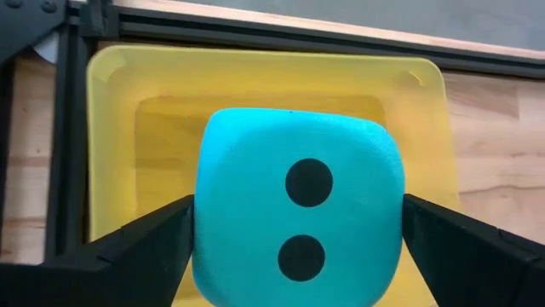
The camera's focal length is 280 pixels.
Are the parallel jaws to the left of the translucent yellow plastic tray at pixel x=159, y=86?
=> No.
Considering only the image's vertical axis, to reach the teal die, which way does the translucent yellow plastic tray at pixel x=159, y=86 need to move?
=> Down.
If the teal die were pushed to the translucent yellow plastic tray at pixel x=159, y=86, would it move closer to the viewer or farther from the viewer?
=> Farther.
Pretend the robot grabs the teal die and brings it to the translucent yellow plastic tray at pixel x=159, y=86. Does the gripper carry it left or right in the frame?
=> Left.
